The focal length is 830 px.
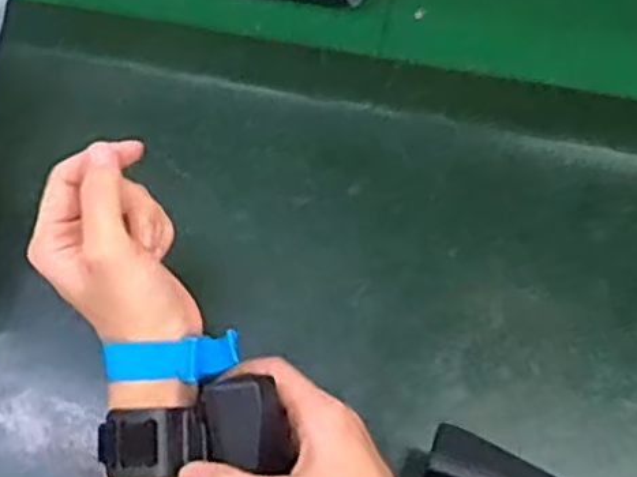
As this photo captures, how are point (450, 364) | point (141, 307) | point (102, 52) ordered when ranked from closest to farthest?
point (141, 307) < point (450, 364) < point (102, 52)

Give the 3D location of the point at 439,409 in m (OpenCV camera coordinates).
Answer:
(0.071, 0.101, 0.491)

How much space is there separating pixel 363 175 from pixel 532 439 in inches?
7.69

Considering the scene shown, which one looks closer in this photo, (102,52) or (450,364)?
(450,364)

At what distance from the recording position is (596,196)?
0.537 metres

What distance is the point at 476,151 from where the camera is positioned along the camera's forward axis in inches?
21.68

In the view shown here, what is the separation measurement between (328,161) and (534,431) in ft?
0.699

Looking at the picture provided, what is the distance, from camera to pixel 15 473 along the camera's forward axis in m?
0.475

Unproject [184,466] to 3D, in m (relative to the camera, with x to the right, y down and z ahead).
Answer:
(-0.068, 0.115, 0.412)

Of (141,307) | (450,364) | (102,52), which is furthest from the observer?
(102,52)

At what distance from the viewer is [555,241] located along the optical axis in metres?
0.528

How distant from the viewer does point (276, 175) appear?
55.2cm

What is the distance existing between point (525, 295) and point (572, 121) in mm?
133

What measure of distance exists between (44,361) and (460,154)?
0.975ft

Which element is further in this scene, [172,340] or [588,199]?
[588,199]

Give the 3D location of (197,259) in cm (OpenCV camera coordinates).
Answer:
(-8.0, 1.4, 53.9)

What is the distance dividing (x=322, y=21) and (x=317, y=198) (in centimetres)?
14.9

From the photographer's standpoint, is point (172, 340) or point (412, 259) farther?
point (412, 259)

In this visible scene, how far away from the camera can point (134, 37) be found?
59.2 cm

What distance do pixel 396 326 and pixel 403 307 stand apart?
0.013 m

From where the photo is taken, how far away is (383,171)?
54.9cm

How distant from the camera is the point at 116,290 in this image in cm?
40.4

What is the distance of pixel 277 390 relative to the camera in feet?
1.402
